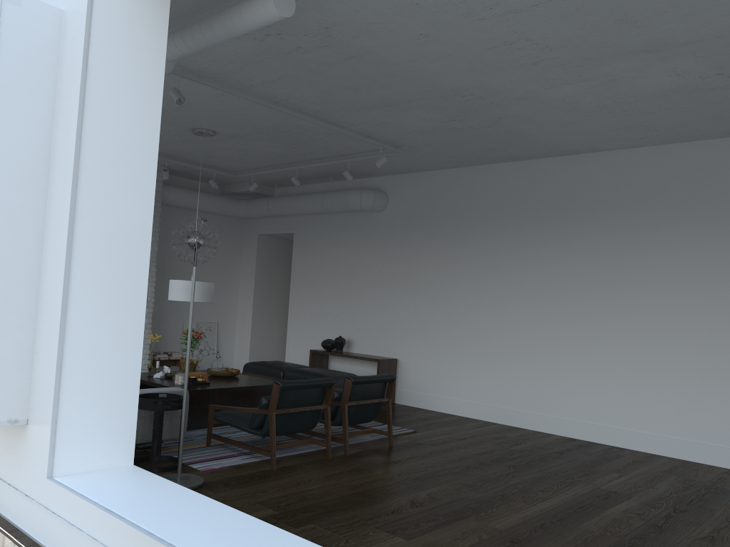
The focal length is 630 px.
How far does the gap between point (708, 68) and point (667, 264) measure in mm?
2468

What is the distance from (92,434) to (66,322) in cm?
48

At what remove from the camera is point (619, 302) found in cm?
684

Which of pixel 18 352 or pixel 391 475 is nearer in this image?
pixel 18 352

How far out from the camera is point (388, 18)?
413 centimetres

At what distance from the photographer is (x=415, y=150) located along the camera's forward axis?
7.60 meters

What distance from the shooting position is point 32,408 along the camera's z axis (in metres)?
3.51

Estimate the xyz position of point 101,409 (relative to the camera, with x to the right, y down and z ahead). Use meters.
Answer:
(-1.10, 0.57, 2.64)

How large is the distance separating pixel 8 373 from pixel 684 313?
596 centimetres

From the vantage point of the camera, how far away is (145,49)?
2762 mm

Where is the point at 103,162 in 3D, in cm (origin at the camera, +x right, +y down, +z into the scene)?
(-109, -46, 263)

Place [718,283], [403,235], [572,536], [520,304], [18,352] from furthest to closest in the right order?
[403,235] > [520,304] > [718,283] > [572,536] > [18,352]

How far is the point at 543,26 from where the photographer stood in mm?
4107

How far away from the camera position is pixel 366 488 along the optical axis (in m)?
4.65

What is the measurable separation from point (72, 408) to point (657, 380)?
19.1 ft

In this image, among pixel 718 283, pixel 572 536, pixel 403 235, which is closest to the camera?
pixel 572 536

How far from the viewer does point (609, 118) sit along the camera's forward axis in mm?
5911

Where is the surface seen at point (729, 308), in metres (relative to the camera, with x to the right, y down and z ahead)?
(3.54, 0.34, 6.14)

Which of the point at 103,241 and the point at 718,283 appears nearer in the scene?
the point at 103,241

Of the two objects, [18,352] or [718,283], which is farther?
[718,283]

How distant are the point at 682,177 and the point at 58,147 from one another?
582cm

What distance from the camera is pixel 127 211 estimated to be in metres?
2.71

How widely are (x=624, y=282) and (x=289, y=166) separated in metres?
4.71
